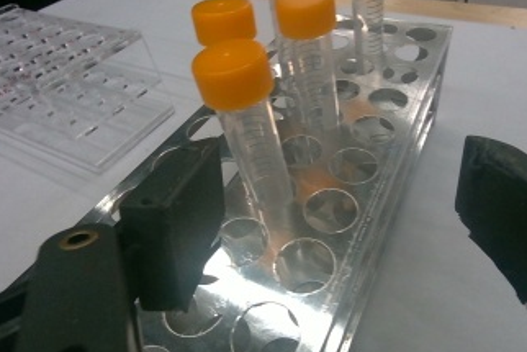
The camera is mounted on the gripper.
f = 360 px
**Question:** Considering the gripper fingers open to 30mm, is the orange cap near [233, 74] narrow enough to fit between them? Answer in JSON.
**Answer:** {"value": true}

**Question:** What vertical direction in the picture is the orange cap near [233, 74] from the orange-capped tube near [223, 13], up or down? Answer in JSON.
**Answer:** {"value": "down"}

